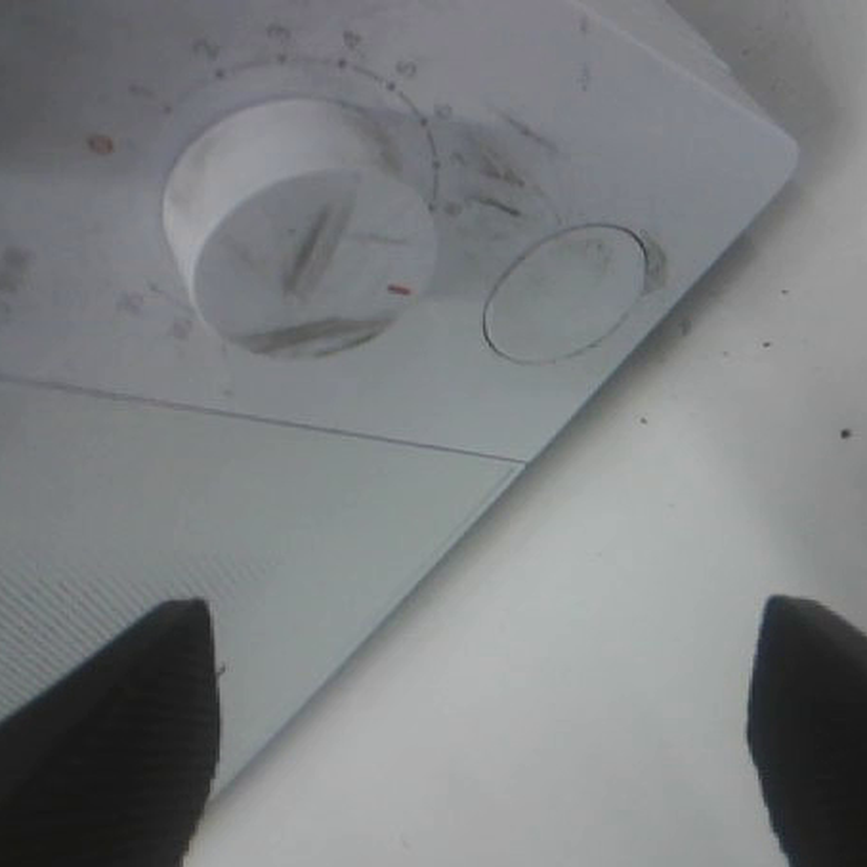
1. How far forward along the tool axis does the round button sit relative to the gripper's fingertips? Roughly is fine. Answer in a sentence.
Measured along the approach axis, the fingertips are short of the round button by 7 cm.
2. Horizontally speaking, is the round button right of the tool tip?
yep
